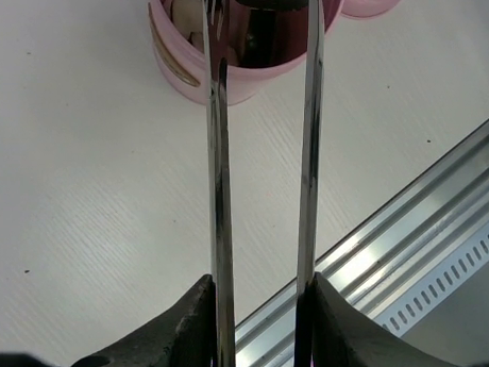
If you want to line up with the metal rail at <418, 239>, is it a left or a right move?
right
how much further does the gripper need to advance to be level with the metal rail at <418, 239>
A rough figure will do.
19 centimeters
